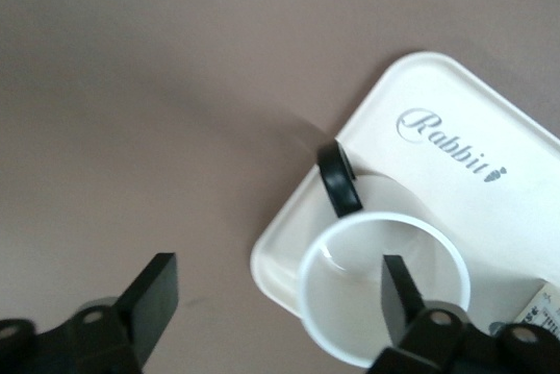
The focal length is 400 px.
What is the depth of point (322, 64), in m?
0.286
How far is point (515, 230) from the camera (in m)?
0.297
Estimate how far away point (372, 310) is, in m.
0.276
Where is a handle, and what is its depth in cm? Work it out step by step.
Pixel: (337, 177)
Endpoints: (324, 184), (353, 173)
Size in pixels = √((353 − 324)² + (184 − 173)²) = 31 px
Actual size ≈ 1.8 cm
Depth = focal length × actual size ÷ size in pixels = 400 × 1.8 ÷ 31 = 23.2 cm
